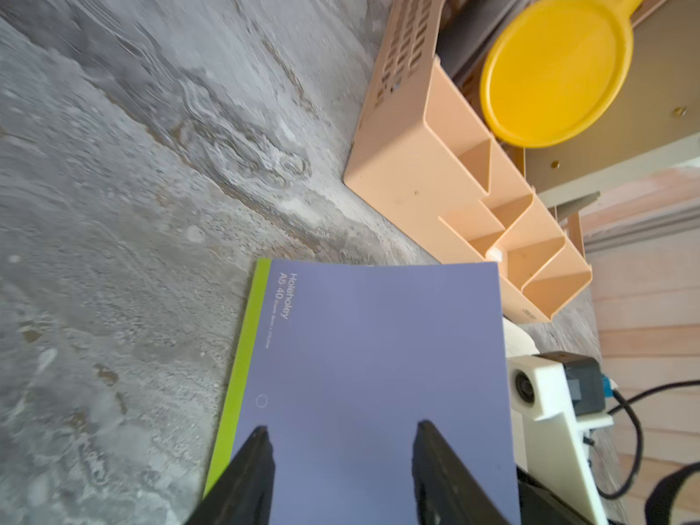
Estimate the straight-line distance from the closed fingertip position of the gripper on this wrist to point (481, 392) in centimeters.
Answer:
8.3

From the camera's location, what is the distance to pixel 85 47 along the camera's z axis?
162 mm

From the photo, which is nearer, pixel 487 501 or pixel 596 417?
pixel 487 501

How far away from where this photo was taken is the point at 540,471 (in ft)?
0.565

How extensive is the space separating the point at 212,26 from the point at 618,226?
2.905ft

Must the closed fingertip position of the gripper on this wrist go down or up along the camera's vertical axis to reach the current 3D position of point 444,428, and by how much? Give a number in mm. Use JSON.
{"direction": "down", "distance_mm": 22}

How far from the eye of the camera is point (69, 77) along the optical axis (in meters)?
0.154

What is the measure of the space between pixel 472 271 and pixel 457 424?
7.7 cm

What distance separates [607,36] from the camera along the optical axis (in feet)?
0.675

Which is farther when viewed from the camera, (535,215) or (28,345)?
(535,215)

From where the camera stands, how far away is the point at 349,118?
0.954 ft

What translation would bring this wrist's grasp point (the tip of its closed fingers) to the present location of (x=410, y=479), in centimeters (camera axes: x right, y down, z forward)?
(3.1, 4.6, 4.7)

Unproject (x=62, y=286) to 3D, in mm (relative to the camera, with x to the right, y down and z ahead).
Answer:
(-135, 10, 134)

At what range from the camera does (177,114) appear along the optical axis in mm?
186

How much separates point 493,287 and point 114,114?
0.231m

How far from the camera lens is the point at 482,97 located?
247mm

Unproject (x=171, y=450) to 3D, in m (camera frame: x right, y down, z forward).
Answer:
(-0.091, 0.090, 0.145)

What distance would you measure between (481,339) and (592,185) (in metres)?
0.235

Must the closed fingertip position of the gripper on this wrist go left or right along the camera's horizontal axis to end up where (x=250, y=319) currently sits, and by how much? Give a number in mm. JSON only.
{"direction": "left", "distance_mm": 60}

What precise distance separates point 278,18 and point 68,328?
27.2cm

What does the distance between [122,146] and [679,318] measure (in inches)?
36.43

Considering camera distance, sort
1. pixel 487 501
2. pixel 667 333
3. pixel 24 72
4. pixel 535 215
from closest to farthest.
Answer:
pixel 487 501 → pixel 24 72 → pixel 535 215 → pixel 667 333

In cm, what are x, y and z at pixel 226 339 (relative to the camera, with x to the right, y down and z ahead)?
(-7.4, 4.3, 17.4)

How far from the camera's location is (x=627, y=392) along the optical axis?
625 millimetres

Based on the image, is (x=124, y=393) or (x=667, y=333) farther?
(x=667, y=333)

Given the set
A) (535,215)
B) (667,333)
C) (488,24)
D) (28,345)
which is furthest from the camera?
(667,333)

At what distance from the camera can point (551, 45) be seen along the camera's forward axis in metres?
0.219
